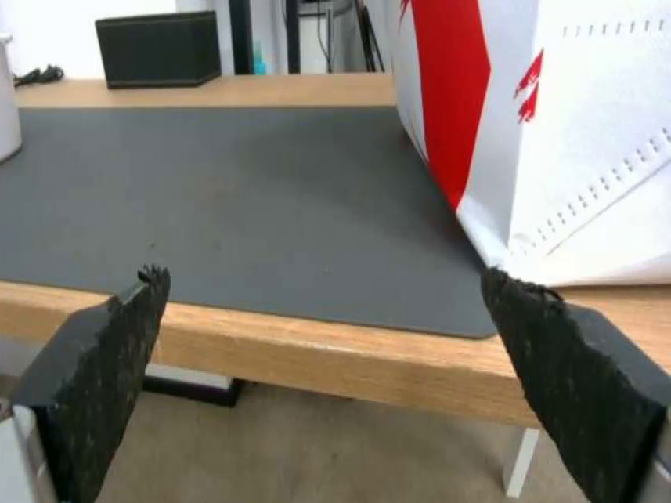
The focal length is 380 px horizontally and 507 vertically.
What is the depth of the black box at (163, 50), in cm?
74.4
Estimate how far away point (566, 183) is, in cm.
20.4
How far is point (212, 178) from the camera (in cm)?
38.1
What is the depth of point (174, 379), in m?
1.329
